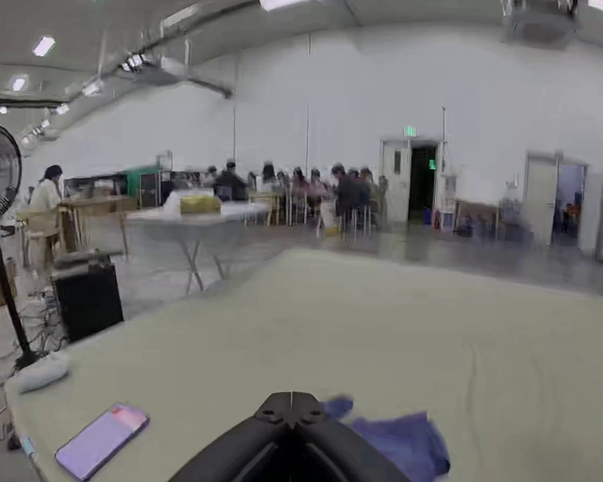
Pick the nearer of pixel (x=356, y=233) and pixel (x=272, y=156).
pixel (x=356, y=233)
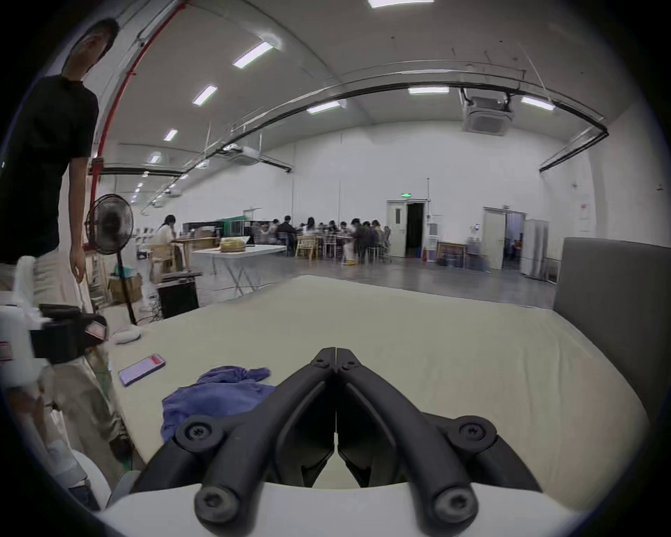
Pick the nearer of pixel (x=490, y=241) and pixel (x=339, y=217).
pixel (x=490, y=241)
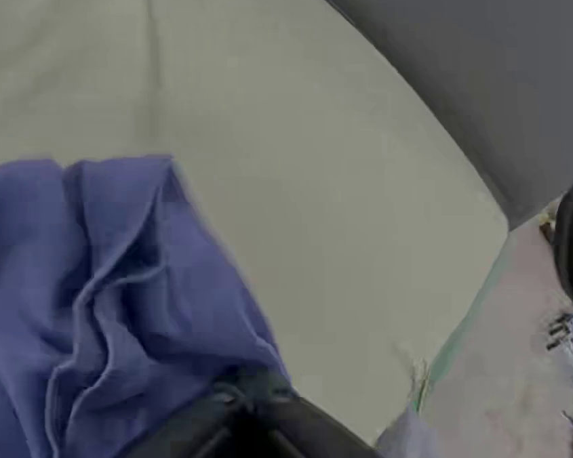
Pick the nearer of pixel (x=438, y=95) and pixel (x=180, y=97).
pixel (x=180, y=97)
